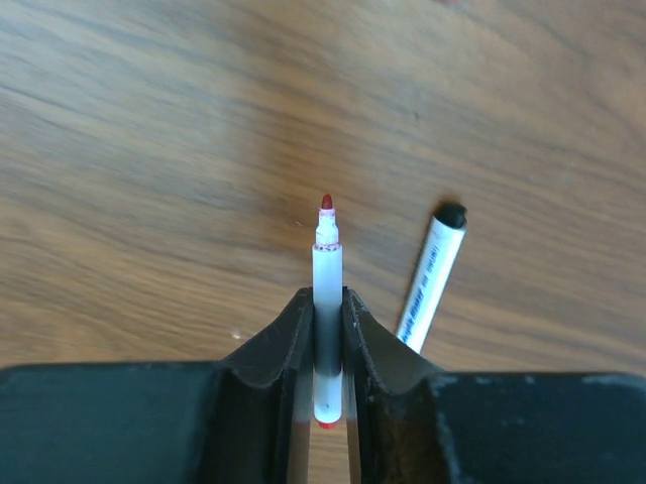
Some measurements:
1. Which side of the frame, right or left, holds the black-capped pen at (x=431, y=277)?
right
2. If paper is unrolled rightward across the image from beyond both, which of the white pen at (x=326, y=264) or the black-capped pen at (x=431, y=277) vanishes under it second?
the black-capped pen
